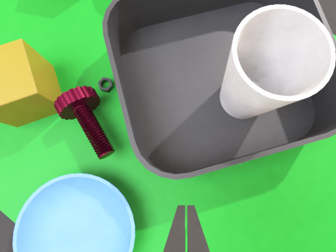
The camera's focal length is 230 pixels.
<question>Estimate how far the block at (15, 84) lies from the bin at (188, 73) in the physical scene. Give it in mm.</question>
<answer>151 millimetres</answer>
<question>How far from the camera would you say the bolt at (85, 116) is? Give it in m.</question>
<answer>0.203 metres</answer>
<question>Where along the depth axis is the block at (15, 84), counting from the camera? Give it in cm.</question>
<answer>18.5 centimetres</answer>
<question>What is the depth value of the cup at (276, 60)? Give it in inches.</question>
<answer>7.4 inches</answer>
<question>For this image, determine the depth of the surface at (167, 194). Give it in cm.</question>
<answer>21.2 centimetres</answer>
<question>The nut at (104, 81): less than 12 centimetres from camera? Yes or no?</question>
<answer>no</answer>
